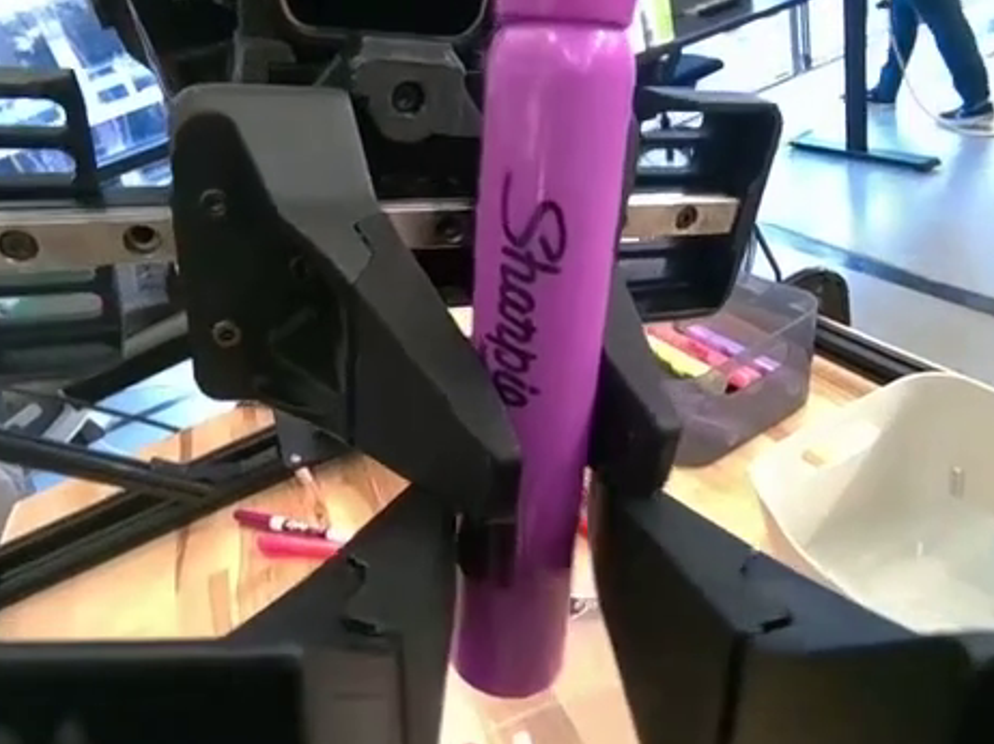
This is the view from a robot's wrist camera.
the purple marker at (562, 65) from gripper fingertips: 2.5 in.
